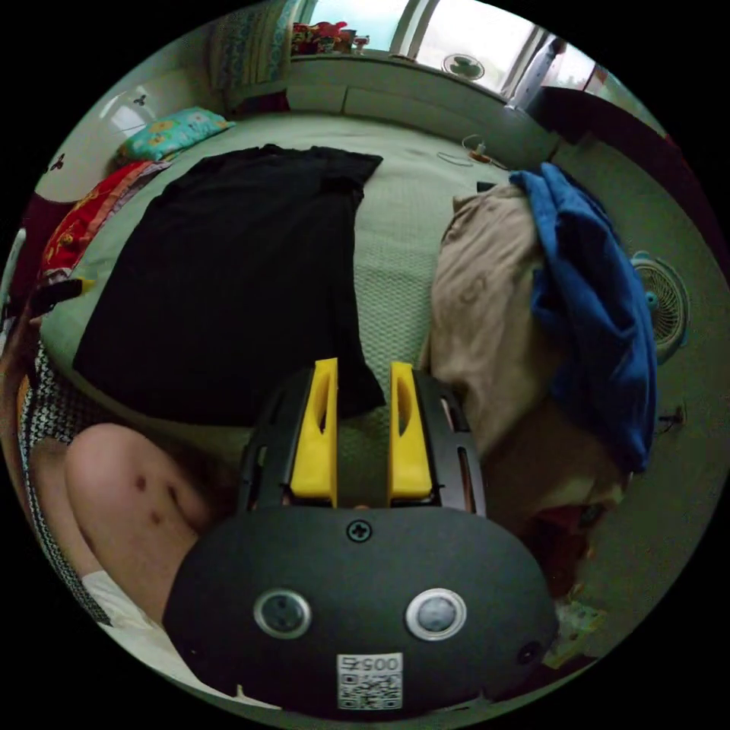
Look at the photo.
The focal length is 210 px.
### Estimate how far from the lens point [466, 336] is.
approx. 14.8 centimetres

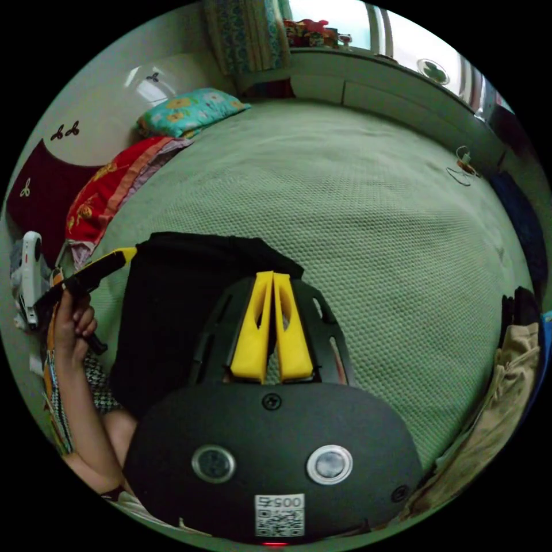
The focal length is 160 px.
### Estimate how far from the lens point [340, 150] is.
approx. 33.5 centimetres

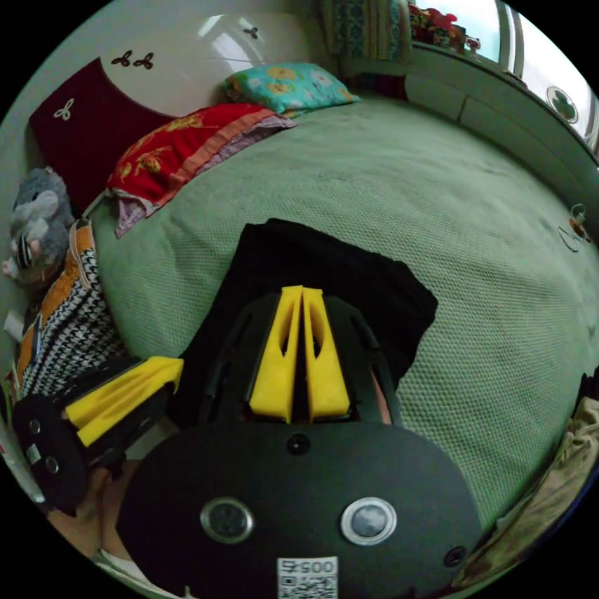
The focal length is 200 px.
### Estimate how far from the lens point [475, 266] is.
approx. 25.1 centimetres

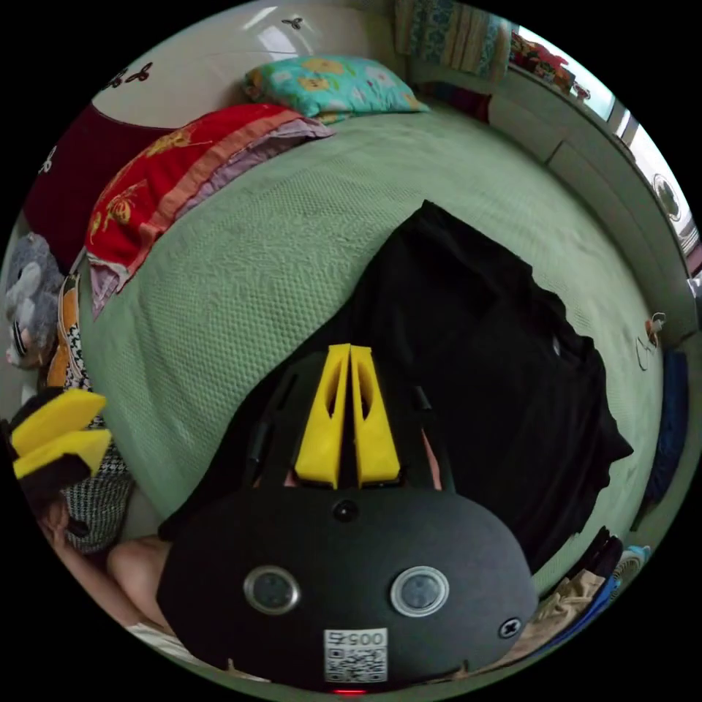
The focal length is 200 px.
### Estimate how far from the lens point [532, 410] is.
approx. 18.2 centimetres

